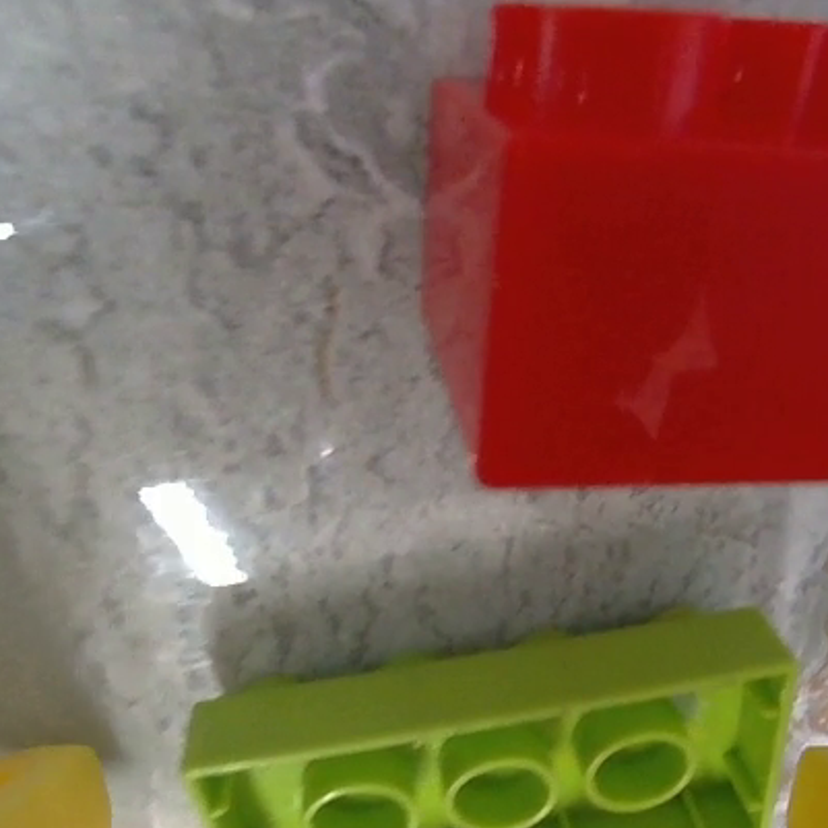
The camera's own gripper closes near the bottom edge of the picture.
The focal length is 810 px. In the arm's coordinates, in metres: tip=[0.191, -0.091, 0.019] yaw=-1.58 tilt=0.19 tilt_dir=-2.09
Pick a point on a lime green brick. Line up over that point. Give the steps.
Lime green brick: pixel (488, 777)
Going straight down, the gripper lands at: (446, 793)
Error right in the picture ~ 0.005 m
Error up in the picture ~ 0.001 m
Picture right, in the arm's axes = (cos(yaw), sin(yaw)) = (cos(-1.58), sin(-1.58)) = (-0.009, -1.000)
Picture up, in the arm's axes = (-sin(yaw), cos(yaw)) = (1.000, -0.009)
Move = error right * picture right + error up * picture up = 0.005 * (-0.009, -1.000) + 0.001 * (1.000, -0.009) = (0.001, -0.005) m
New position = tip + move = (0.191, -0.091) + (0.001, -0.005) = (0.192, -0.096) m
Distance to move = sqrt(0.001**2 + (-0.005)**2) = 0.005 m
Lined up to begin with (within 0.02 m)? 0.005 < 0.02, so yes
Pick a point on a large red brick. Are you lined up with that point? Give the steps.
Large red brick: pixel (736, 281)
Going straight down, the gripper lands at: (446, 793)
Error right in the picture ~ 0.011 m
Error up in the picture ~ 0.066 m
Picture right, in the arm's axes = (cos(yaw), sin(yaw)) = (cos(-1.58), sin(-1.58)) = (-0.009, -1.000)
Picture up, in the arm's axes = (-sin(yaw), cos(yaw)) = (1.000, -0.009)
Move = error right * picture right + error up * picture up = 0.011 * (-0.009, -1.000) + 0.066 * (1.000, -0.009) = (0.066, -0.012) m
New position = tip + move = (0.191, -0.091) + (0.066, -0.012) = (0.257, -0.103) m
Distance to move = sqrt(0.066**2 + (-0.012)**2) = 0.067 m
Lined up (within 0.02 m)? 0.067 >= 0.02, so no
